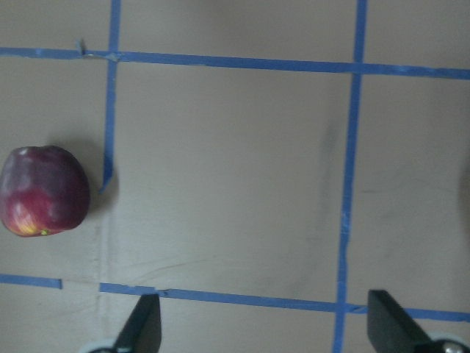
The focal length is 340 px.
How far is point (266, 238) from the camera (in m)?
0.345
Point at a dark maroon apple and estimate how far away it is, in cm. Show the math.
Location: (45, 187)
Edge pixels: (45, 146), (45, 234)
Span in pixels = 234 - 146 = 88 px
Physical span: about 8.0 cm
Distance = focal length * physical span / span in pixels = 340 * 8.0 / 88 = 30.9 cm
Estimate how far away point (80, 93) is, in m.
0.346
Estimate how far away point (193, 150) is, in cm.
34.4
